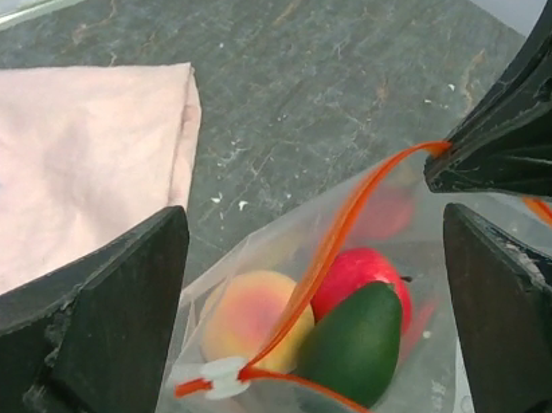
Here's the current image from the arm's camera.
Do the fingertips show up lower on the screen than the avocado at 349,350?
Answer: no
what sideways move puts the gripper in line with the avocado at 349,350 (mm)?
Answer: right by 19
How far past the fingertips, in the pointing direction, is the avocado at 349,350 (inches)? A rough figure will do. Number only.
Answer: 1
